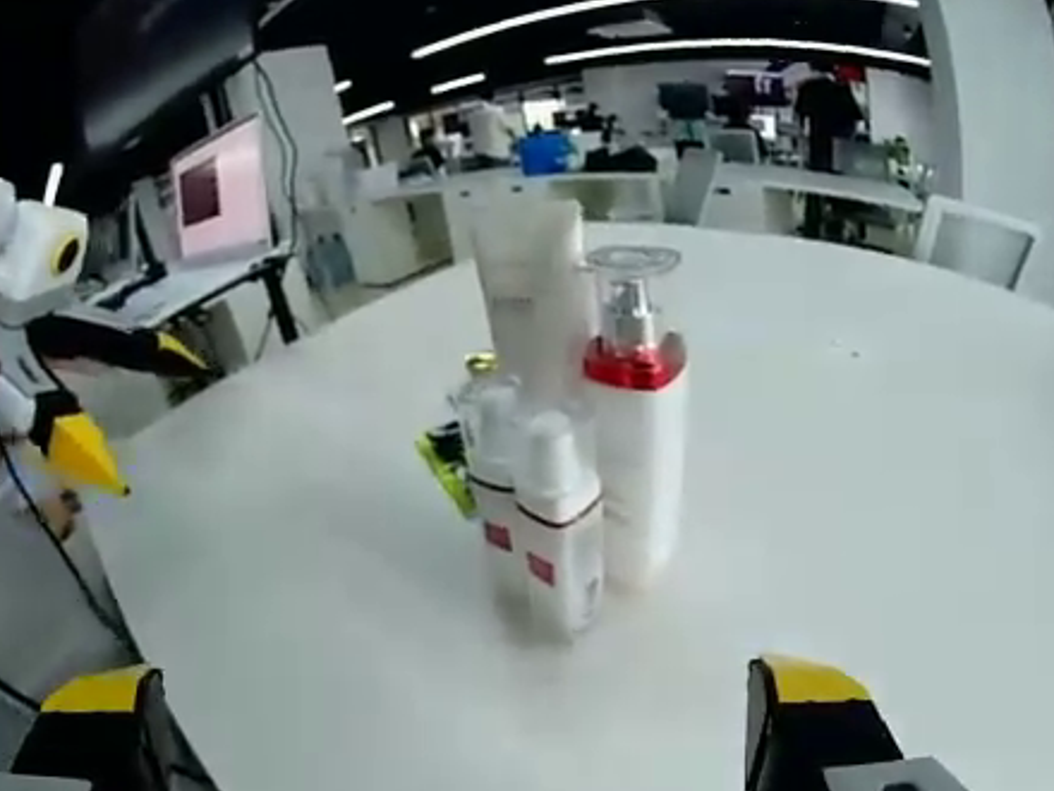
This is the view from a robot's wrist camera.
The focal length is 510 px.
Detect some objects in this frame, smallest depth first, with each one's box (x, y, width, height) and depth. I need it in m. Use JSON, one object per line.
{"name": "small white bottle", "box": [515, 410, 89, 225], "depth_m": 0.185}
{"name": "white bottle with red collar", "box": [584, 247, 103, 343], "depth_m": 0.186}
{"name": "small white bottle", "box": [460, 376, 67, 230], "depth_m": 0.201}
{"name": "white squeeze tube", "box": [470, 192, 124, 215], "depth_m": 0.214}
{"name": "green packet", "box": [414, 419, 63, 101], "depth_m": 0.401}
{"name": "computer monitor", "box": [170, 117, 101, 144], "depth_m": 0.757}
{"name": "white office chair", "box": [666, 149, 55, 76], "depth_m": 1.748}
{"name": "white office chair", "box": [709, 127, 53, 38], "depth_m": 3.046}
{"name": "computer monitor", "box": [656, 81, 53, 39], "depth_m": 3.641}

